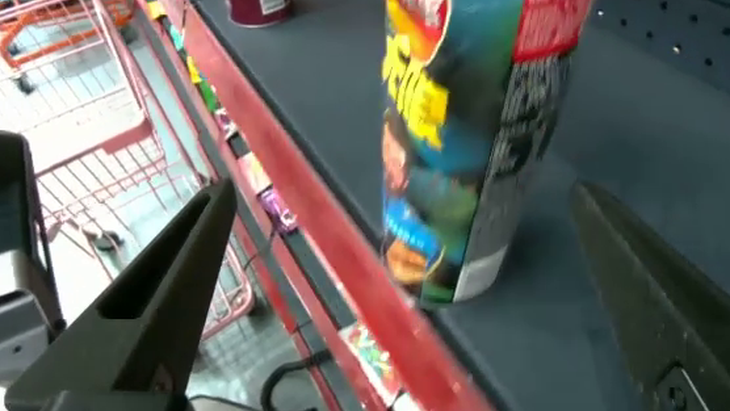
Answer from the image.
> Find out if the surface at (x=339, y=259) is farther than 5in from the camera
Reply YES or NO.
YES
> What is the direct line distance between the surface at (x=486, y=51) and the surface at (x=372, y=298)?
Roughly 159mm.
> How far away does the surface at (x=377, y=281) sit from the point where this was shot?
It's roughly 241mm from the lens.
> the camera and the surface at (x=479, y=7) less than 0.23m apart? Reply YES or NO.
YES
